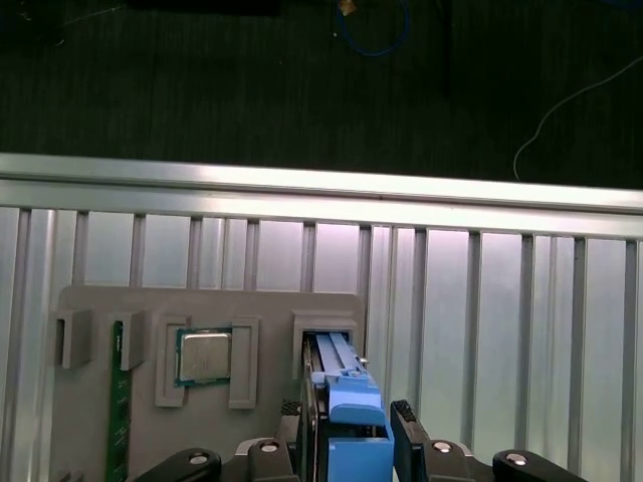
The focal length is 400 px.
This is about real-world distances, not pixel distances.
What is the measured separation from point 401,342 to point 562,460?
144 mm

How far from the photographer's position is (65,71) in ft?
3.503

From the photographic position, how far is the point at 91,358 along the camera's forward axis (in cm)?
26.1

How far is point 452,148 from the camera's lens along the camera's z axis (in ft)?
3.639

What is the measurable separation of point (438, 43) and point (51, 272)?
1.157m

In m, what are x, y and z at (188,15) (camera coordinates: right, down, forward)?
(-0.366, -0.631, 1.080)

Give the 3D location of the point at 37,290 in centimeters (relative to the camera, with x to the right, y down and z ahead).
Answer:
(-19.4, 3.1, 26.9)

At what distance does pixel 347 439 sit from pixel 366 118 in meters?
1.066

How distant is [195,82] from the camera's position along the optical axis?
107.8cm

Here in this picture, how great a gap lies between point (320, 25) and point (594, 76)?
0.811 meters

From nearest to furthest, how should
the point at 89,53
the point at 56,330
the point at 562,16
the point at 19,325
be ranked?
the point at 56,330
the point at 19,325
the point at 89,53
the point at 562,16

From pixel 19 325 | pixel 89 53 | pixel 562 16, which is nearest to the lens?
pixel 19 325

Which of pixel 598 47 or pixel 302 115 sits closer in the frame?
pixel 302 115

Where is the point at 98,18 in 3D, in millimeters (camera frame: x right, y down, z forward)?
(-607, -618, 1070)

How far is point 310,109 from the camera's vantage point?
3.574ft

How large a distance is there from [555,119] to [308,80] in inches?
28.17

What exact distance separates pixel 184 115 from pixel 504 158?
89.9 cm

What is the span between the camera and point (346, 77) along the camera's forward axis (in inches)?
43.24

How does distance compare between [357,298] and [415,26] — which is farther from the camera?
[415,26]

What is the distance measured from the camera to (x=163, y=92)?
3.523ft

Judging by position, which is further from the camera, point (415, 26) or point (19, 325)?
point (415, 26)

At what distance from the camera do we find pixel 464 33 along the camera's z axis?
1129mm

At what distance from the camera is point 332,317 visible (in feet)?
0.849
